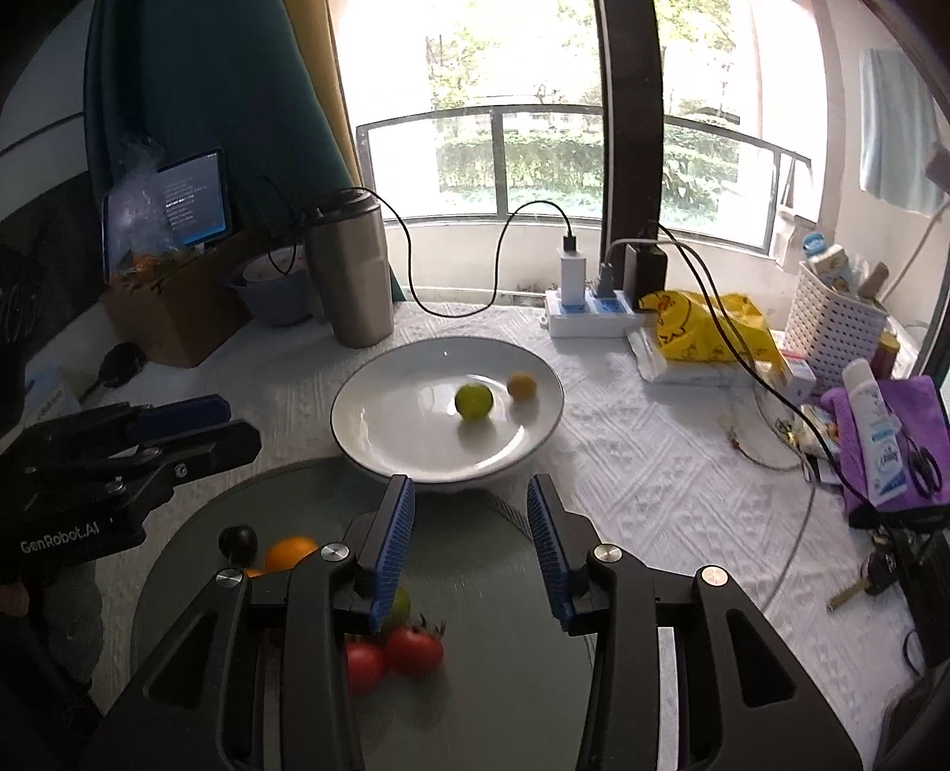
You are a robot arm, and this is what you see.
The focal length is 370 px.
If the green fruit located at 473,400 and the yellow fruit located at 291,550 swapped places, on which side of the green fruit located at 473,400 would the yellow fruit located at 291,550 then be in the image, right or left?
right
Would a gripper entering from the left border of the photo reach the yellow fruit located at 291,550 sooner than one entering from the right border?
yes
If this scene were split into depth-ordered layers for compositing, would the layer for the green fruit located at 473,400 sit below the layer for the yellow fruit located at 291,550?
yes
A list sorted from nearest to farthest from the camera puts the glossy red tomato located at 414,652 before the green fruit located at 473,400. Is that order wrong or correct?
correct
